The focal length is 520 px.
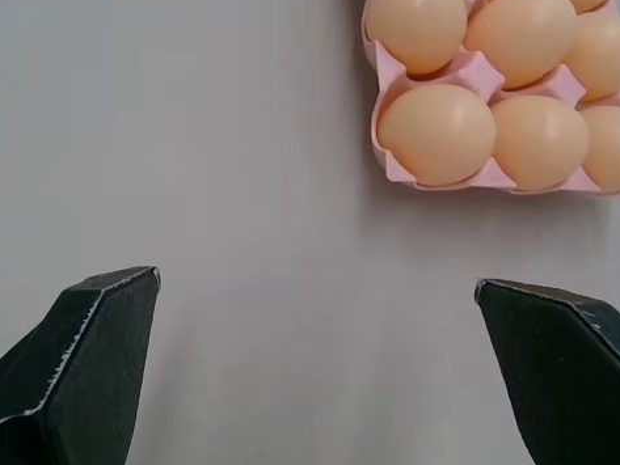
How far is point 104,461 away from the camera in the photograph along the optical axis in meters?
0.069

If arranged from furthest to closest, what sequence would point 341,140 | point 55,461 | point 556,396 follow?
point 341,140
point 556,396
point 55,461

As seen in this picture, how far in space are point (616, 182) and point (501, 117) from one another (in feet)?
0.198

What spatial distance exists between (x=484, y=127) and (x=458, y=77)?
2.8 cm

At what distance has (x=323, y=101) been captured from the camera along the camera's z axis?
0.765ft

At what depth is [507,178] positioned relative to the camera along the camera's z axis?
0.696ft

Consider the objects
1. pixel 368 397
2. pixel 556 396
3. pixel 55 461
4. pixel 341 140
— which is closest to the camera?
pixel 55 461

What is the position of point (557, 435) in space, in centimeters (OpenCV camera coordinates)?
(3.7, 3.0, 7.8)

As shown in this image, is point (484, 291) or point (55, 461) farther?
point (484, 291)

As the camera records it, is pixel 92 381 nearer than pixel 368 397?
Yes

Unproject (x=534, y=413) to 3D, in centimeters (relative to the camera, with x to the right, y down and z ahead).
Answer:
(3.6, 2.9, 8.4)

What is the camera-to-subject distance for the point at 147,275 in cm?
9.6

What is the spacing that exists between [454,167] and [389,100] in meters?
0.038

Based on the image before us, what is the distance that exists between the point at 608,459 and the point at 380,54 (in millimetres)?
174

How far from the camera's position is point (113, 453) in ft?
0.240

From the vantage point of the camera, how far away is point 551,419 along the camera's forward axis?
7.9cm

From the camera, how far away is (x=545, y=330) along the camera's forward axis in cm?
8.1

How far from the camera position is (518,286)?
0.321 ft

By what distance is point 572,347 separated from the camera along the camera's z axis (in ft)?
0.243

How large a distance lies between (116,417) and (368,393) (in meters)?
0.122

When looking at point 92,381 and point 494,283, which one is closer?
point 92,381

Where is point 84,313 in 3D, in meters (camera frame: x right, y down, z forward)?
(-0.031, 0.011, 0.068)

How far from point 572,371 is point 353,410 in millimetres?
115
